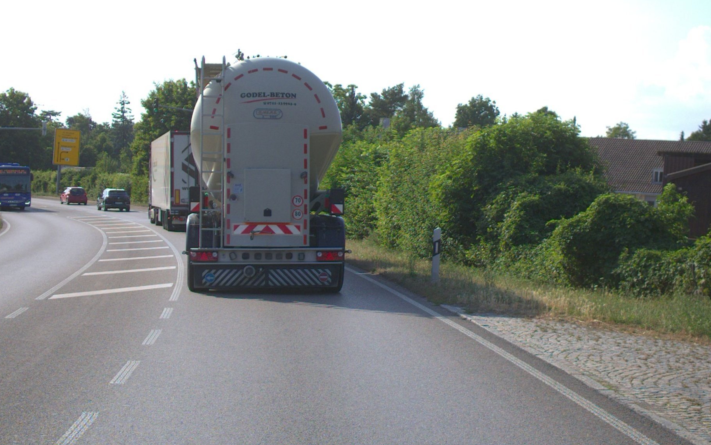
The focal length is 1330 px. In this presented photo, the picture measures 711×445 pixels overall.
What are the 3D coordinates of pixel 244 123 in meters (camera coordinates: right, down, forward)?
(-1.75, -1.54, 20.90)

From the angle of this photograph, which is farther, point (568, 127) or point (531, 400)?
point (568, 127)

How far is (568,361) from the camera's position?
42.7 ft

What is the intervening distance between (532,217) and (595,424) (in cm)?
1866

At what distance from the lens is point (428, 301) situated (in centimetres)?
2052

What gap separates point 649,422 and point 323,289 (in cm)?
1302

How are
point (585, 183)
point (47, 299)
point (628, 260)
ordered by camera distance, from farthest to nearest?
1. point (585, 183)
2. point (628, 260)
3. point (47, 299)

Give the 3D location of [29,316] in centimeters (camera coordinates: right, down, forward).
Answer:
(-411, 118, 1681)

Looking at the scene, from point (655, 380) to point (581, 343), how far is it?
2.80 metres

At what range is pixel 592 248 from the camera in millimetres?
23432

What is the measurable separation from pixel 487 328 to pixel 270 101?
6434 mm

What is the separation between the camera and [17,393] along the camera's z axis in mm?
10336

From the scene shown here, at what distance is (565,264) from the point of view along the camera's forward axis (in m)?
24.1

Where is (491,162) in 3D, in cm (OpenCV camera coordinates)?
(302, -131, 2964)

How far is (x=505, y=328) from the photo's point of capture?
16.2m

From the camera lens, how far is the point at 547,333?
15592 millimetres

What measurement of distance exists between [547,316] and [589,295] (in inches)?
118

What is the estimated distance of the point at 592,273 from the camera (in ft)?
78.7

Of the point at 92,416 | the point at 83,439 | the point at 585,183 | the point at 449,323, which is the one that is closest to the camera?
the point at 83,439

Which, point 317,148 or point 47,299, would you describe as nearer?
point 47,299

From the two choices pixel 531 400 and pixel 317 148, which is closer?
pixel 531 400

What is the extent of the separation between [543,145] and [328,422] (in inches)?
834

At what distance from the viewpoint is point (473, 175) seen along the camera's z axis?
98.9 ft
